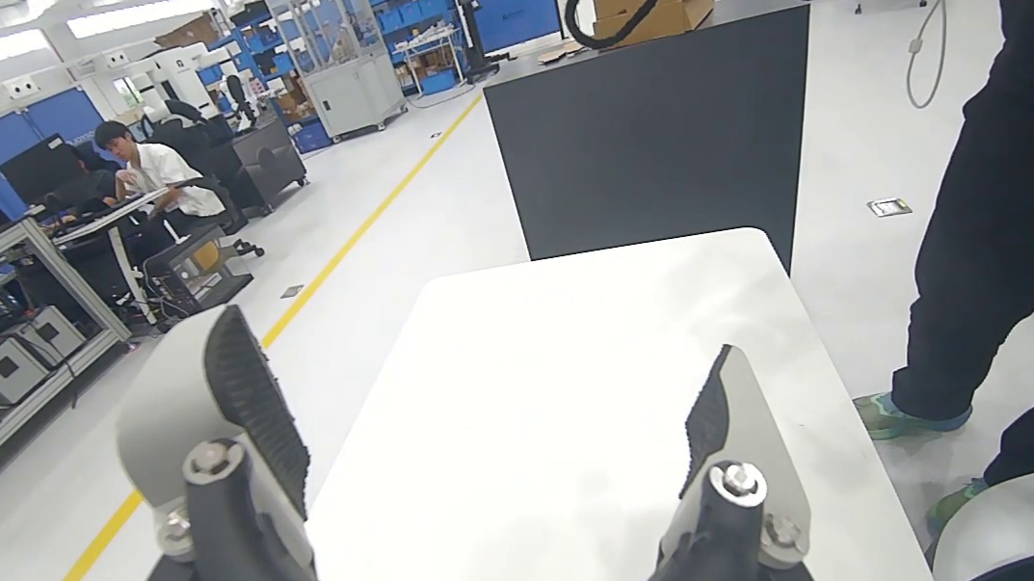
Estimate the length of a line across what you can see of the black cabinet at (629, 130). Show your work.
Real size: about 75.0 cm
Edge pixels: (493, 124), (802, 138)
Size in the image = sqrt((802 - 493)^2 + (138 - 124)^2) = 309 px
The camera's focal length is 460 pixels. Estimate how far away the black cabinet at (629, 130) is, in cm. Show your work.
Depth = focal length * real size / size in the image = 460 * 75.0 / 309 = 111.7 cm
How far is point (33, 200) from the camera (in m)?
2.389
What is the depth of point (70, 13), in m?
5.565
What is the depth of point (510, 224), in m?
2.605
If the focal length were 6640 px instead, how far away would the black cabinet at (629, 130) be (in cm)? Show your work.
Depth = focal length * real size / size in the image = 6640 * 75.0 / 309 = 1611.7 cm
